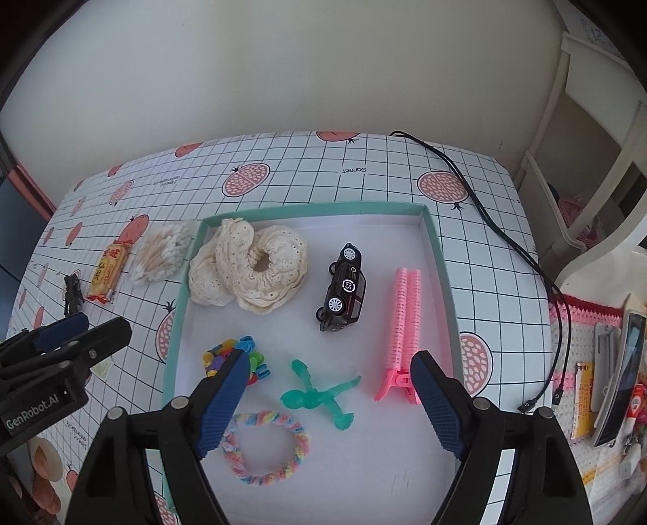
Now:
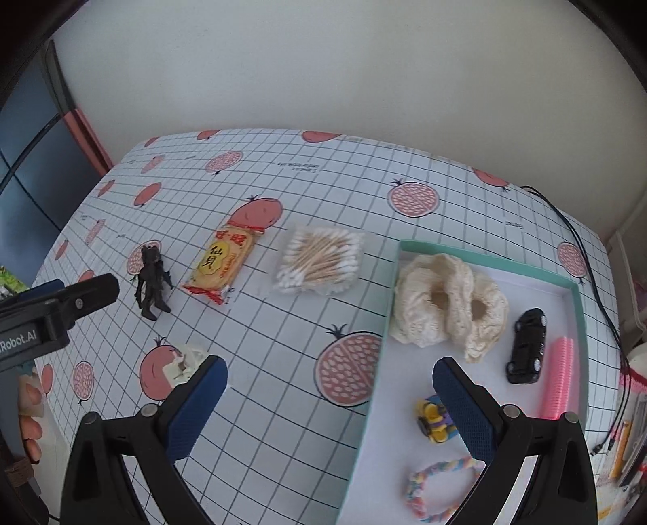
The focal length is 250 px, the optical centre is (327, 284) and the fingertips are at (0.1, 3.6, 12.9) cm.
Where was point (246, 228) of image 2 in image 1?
[122, 243]
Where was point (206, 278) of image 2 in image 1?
[96, 287]
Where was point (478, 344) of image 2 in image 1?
[267, 293]
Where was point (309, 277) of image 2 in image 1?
[150, 268]
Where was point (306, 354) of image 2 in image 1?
[151, 328]
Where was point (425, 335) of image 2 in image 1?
[207, 292]
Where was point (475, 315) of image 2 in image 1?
[262, 265]
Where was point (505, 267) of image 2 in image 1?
[322, 213]
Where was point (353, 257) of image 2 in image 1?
[173, 244]
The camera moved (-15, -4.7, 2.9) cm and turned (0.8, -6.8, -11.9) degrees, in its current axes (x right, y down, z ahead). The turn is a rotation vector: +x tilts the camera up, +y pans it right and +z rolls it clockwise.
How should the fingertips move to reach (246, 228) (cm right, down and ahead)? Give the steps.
Match in image 1: (122, 243)
Lens distortion: too large to triangulate
Estimated depth: about 26.3 cm
Right of the camera: about -9.0 cm
Down from the camera: about -6.3 cm
Offset = (right, down, depth) - fingertips = (-9.0, -6.3, 26.3) - (0.1, 3.6, 12.9) = (-9.1, -9.9, 13.4) cm
Is that point where the fingertips would close? no
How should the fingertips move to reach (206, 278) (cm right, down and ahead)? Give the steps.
Match in image 1: (96, 287)
Lens distortion: too large to triangulate
Estimated depth: about 22.4 cm
Right of the camera: about -11.9 cm
Down from the camera: about -0.6 cm
Offset = (right, down, depth) - fingertips = (-11.9, -0.6, 22.4) - (0.1, 3.6, 12.9) = (-12.0, -4.2, 9.5) cm
Is that point where the fingertips would close? no
